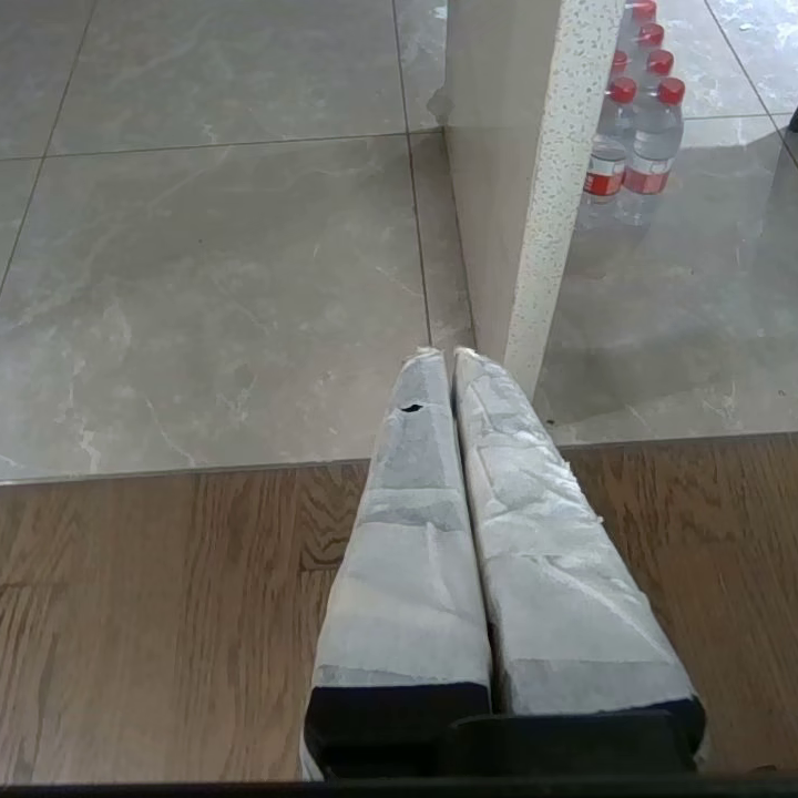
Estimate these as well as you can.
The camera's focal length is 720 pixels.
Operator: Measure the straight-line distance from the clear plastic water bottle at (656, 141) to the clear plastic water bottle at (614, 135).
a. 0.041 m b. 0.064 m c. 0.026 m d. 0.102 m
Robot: b.
